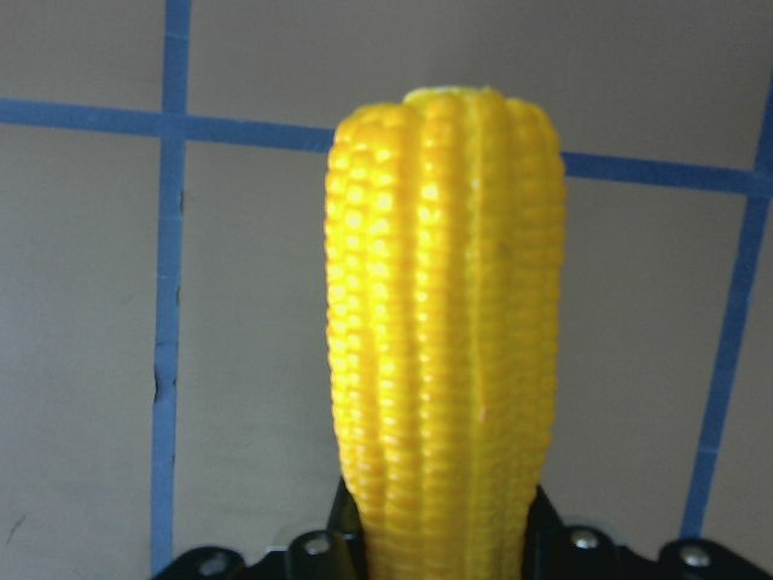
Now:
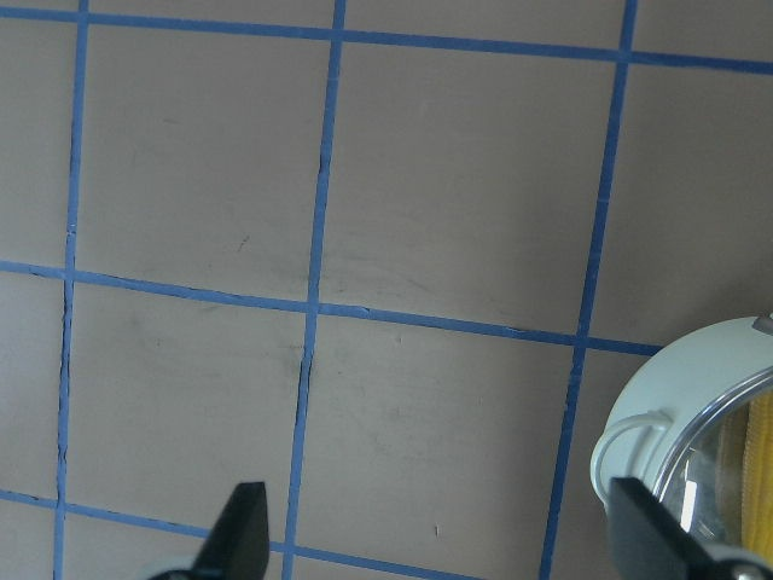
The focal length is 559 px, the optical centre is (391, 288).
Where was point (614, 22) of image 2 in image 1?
[745, 114]
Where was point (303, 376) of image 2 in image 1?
out of view
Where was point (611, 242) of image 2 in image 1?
[720, 522]
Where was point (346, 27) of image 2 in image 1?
[192, 109]
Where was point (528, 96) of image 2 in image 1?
[572, 257]
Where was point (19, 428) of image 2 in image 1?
out of view
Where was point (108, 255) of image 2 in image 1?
out of view
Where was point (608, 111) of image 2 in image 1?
[725, 289]
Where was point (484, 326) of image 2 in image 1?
out of view
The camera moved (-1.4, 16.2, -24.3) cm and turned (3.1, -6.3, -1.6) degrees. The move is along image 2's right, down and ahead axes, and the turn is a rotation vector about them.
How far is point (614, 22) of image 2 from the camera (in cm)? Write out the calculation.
Same point in image 1: (745, 114)
Lens distortion: small
Corrected for the turn = (745, 114) rotated by (-3.1, 6.3, 1.6) degrees = (836, 145)
Parallax in x = 836 - 614 = 222 px
Pixels from centre = 836 - 391 = 445 px
Depth = (focal length × move right - pixels from centre × move ahead) / parallax = (559 × (-1.4) - 445 × (-24.3)) / 222 = (-782.6 - (-10813.5)) / 222 = 10030.9 / 222 = 45.2 cm
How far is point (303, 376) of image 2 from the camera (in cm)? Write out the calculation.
Same point in image 1: out of view, so can't triangulate
Estimated depth ≈ 51.6 cm
